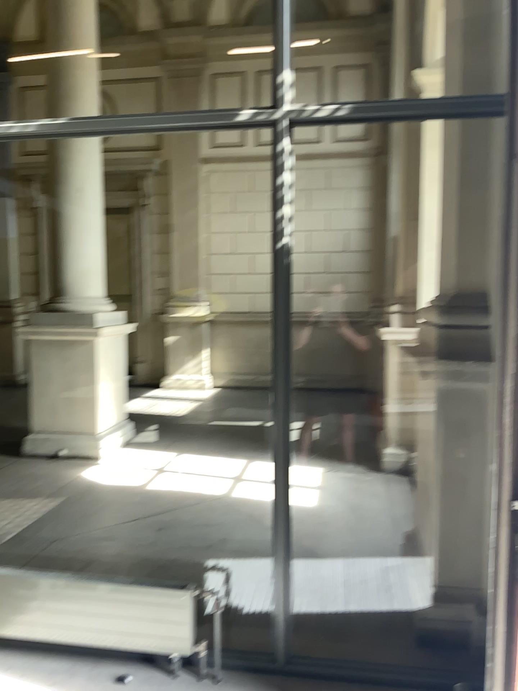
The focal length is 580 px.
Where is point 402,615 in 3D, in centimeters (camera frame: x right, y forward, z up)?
(71, 284, -137)

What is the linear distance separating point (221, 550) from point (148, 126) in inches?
98.4

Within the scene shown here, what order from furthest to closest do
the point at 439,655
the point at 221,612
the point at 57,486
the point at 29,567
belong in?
the point at 57,486
the point at 29,567
the point at 221,612
the point at 439,655

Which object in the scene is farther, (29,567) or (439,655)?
(29,567)

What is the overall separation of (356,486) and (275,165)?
3.30 metres

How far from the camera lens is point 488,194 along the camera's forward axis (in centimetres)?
253

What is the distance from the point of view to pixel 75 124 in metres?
2.40

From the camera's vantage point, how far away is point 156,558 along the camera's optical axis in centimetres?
348

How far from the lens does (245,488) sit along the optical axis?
4.68 metres

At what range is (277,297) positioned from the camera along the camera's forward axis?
240 centimetres

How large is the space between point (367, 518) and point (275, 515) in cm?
105

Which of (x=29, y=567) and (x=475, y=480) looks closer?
(x=475, y=480)

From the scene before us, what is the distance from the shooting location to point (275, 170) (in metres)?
2.33

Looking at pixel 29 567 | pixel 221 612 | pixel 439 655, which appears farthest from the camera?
pixel 29 567

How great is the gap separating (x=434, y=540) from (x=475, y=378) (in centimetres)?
79

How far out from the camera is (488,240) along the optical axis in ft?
8.27

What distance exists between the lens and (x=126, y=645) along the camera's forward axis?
249 centimetres

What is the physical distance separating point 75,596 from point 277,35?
2.49m

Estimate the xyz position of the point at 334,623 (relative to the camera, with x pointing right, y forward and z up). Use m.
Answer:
(0.37, 2.78, -1.38)

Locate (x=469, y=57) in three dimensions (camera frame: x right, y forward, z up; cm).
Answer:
(101, 273, 134)

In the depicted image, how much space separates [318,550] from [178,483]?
5.28ft

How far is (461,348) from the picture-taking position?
8.69ft
